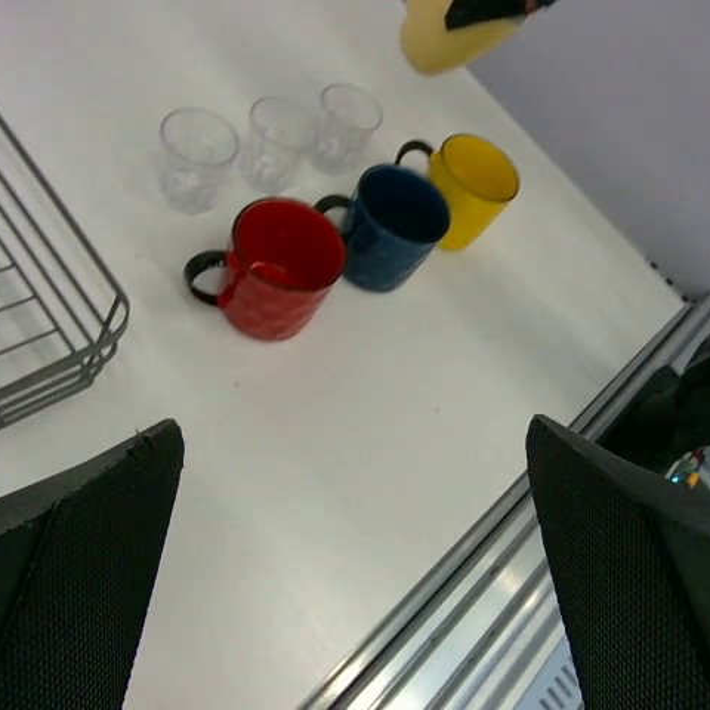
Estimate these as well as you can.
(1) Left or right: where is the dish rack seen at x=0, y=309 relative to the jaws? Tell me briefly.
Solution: Left.
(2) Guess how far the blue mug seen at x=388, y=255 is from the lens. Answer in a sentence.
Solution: The blue mug seen at x=388, y=255 sits about 49.5 centimeters away.
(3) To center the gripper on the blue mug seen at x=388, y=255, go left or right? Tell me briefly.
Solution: My answer: right.
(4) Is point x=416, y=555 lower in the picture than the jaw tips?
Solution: Yes.
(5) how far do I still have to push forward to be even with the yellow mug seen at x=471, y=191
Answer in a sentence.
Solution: That'd be 38.3 centimeters.
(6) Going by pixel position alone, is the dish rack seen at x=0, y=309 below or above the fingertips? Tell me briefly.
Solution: In the picture, the dish rack seen at x=0, y=309 is above the fingertips.
